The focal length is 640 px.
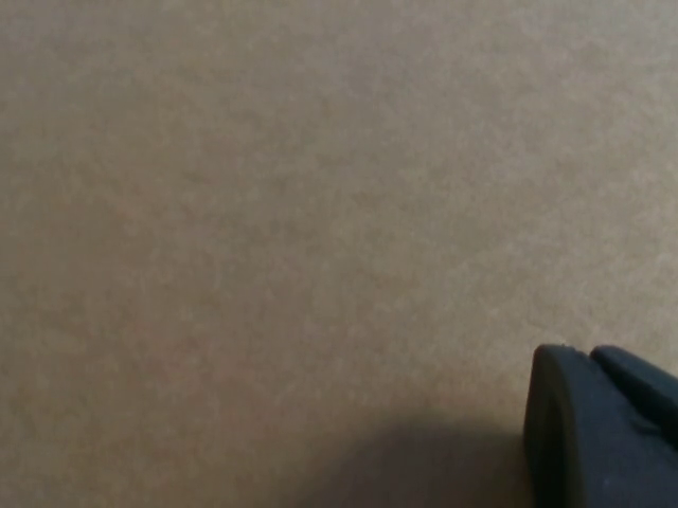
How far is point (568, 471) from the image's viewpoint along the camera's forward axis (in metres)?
0.075

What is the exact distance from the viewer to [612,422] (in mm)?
85

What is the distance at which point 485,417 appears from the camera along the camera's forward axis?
0.369 ft

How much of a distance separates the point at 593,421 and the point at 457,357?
0.113 ft

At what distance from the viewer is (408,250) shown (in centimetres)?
12.7

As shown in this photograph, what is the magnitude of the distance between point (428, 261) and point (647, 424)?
51 mm

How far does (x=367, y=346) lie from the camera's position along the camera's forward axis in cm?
11.8

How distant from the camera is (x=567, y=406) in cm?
8.9

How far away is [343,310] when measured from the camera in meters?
0.121

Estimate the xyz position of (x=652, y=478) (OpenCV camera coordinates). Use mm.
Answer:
(35, 23, 70)

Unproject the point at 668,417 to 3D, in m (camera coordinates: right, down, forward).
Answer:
(0.044, 0.020, 0.085)

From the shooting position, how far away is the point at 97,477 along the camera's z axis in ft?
0.352

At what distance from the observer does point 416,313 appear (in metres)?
0.121

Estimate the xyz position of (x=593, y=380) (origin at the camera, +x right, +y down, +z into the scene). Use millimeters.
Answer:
(40, 18, 98)

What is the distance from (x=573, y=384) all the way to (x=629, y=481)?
26 millimetres

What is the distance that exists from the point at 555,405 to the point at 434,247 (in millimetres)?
43
